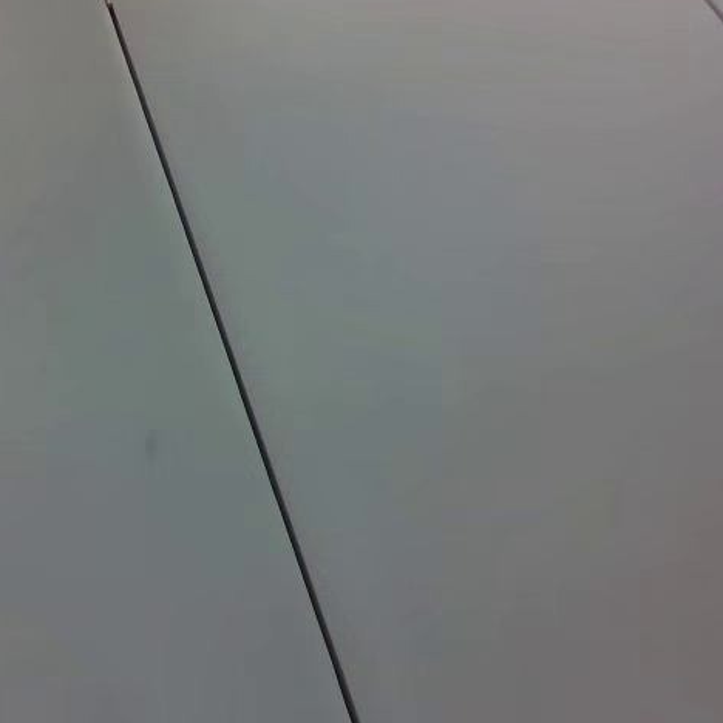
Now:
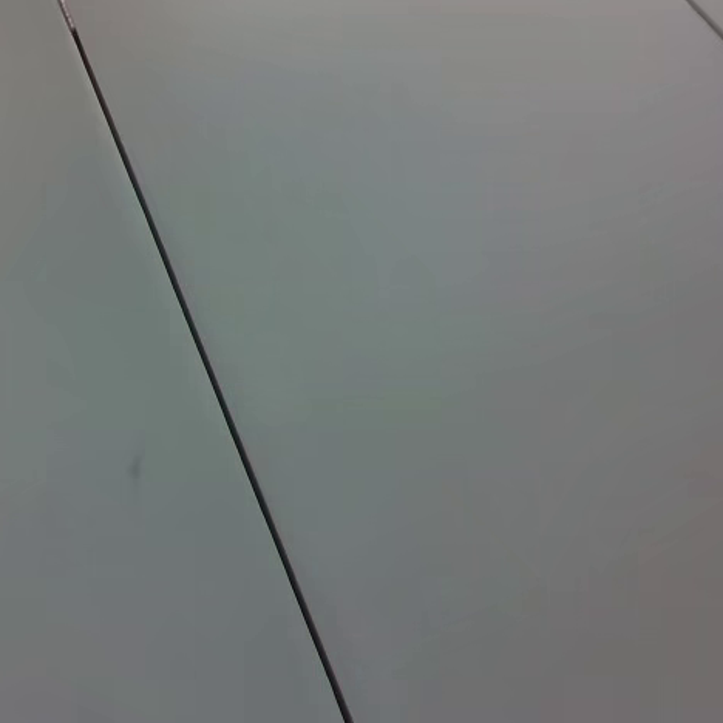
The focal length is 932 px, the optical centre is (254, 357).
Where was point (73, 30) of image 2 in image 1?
[110, 5]
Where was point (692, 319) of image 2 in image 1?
[714, 338]
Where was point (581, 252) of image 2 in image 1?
[607, 265]
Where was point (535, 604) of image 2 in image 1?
[544, 610]
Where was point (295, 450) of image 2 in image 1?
[313, 442]
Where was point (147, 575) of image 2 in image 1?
[159, 556]
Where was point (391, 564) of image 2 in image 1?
[403, 561]
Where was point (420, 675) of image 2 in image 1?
[427, 673]
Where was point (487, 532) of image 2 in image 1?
[500, 535]
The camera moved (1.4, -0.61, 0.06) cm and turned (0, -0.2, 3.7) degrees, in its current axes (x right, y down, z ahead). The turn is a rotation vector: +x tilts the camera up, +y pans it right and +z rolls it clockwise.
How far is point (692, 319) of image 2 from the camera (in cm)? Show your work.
Same point in image 1: (714, 338)
Lens distortion: small
With the camera's turn undone = (714, 338) rotated by (0, 0.2, -3.7) degrees = (716, 308)
Parallax in x = 716 - 692 = 24 px
Pixels from centre = 716 - 254 = 462 px
Depth = (focal length · move right - pixels from centre · move ahead) / parallax = (932 · 1.4 - 462 · 0.06) / 24 = (1304.8 - 27.72) / 24 = 1277.08 / 24 = 53.2 cm
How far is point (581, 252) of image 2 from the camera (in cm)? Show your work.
Same point in image 1: (607, 265)
Lens distortion: small
With the camera's turn undone = (607, 265) rotated by (0, 0.2, -3.7) degrees = (604, 242)
Parallax in x = 604 - 581 = 23 px
Pixels from centre = 604 - 254 = 350 px
Depth = (focal length · move right - pixels from centre · move ahead) / parallax = (932 · 1.4 - 350 · 0.06) / 23 = (1304.8 - 21) / 23 = 1283.8 / 23 = 55.8 cm
